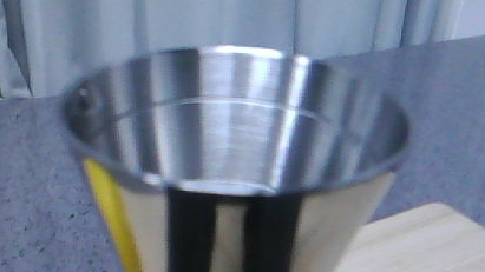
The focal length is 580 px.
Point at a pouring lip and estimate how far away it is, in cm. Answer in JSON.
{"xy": [143, 180], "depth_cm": 6.1}
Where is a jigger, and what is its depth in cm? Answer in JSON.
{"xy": [237, 163], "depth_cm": 10.6}
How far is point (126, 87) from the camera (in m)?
0.094
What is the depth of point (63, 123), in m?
0.076
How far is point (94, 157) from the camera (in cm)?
6.5
